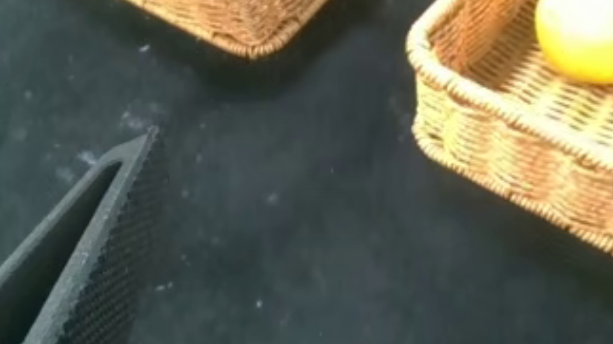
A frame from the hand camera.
Depth reading at the point at [433, 130] in meters? Approx. 0.32 metres.
Less than 0.5 metres from the camera: is that where the point at [573, 94] is? Yes.
I need the depth offset of the point at [71, 16] relative to the point at [393, 318], please. I need it in meters. Approx. 0.17 metres.
Which is nearest the camera out of the point at [269, 198] and the point at [579, 168]? The point at [579, 168].
From this vantage point, how far off is the point at [362, 114] in meters? Approx. 0.36 metres.
